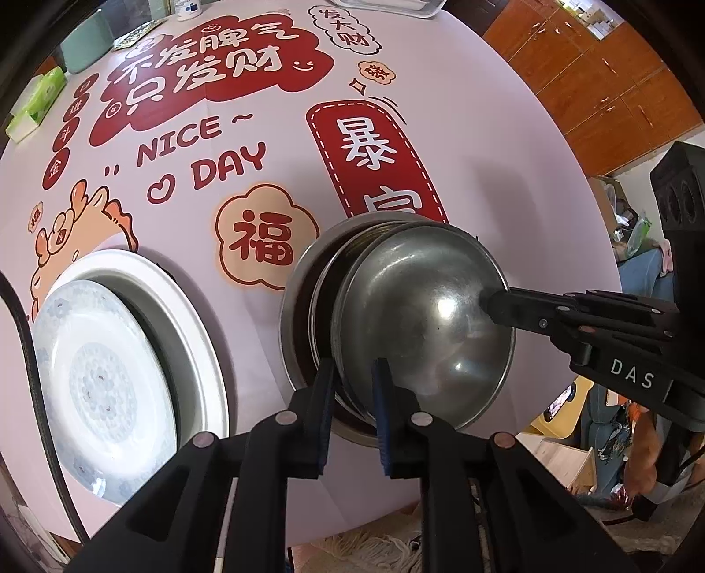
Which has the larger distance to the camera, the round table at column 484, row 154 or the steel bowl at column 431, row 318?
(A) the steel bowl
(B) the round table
B
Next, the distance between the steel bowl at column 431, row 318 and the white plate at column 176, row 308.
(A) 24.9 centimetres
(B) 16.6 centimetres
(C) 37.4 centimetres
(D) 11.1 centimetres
B
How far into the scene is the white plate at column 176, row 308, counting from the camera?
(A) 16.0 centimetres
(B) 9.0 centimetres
A
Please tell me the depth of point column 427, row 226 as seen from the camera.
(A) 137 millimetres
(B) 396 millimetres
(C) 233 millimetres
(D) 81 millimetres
A
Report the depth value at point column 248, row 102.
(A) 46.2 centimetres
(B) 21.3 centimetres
B
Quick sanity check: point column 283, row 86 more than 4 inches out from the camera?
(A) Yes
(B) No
A
